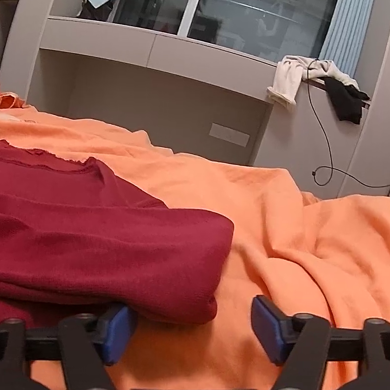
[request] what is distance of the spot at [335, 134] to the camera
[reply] 1518 mm
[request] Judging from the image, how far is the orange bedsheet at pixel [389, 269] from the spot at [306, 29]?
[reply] 2488 mm
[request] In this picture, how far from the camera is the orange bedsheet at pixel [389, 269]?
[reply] 242 mm
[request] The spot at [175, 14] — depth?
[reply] 2223 mm
